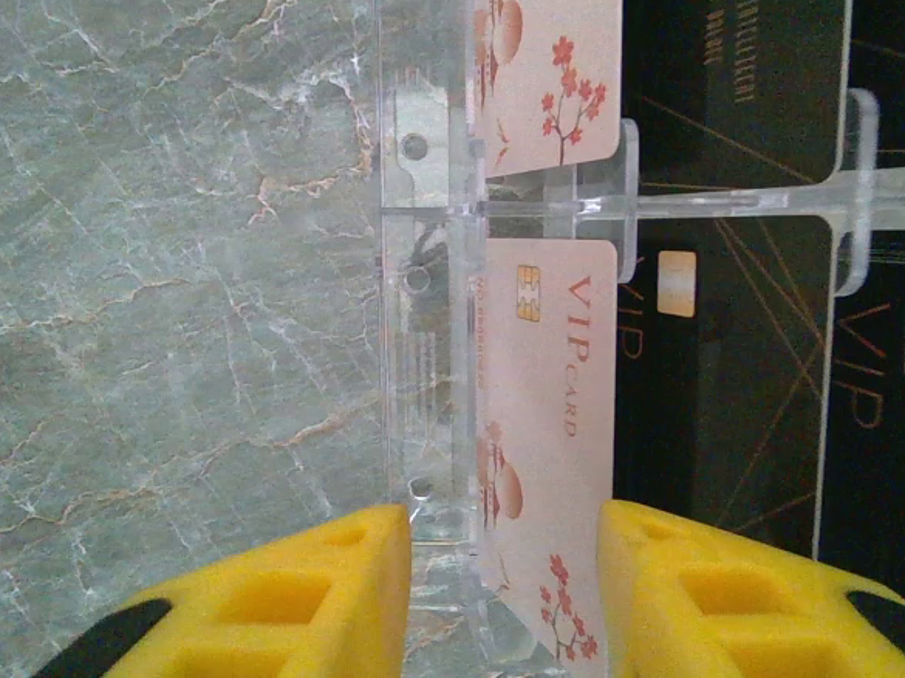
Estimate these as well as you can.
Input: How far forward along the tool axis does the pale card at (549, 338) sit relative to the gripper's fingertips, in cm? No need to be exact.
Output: 4 centimetres
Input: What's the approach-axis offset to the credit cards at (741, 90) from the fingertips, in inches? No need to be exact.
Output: 1 inch
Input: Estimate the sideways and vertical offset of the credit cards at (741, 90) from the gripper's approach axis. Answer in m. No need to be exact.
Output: Right: 0.04 metres / up: 0.06 metres
